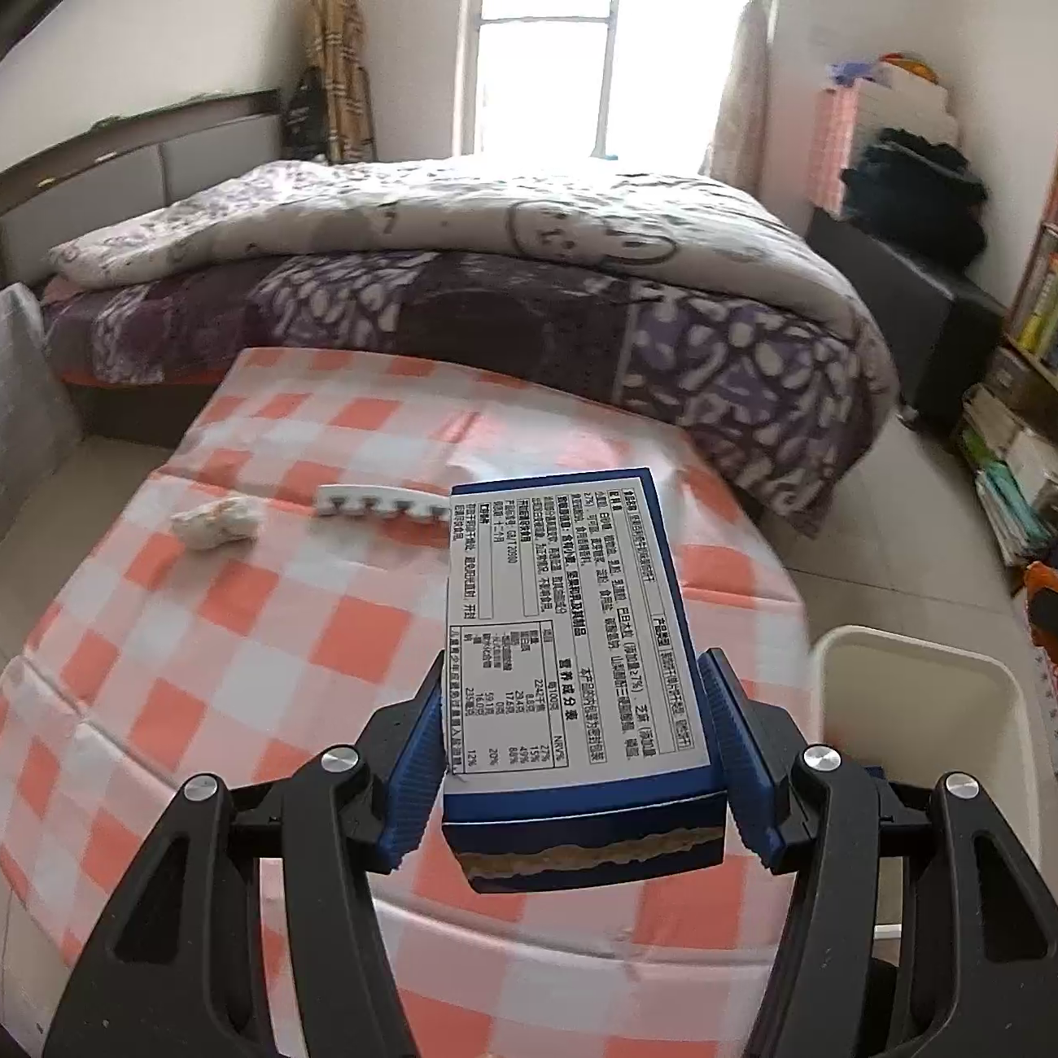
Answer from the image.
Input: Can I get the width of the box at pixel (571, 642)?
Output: That'd be about 5.7 centimetres.
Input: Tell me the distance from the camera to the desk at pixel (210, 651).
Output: 27.5 centimetres, roughly.
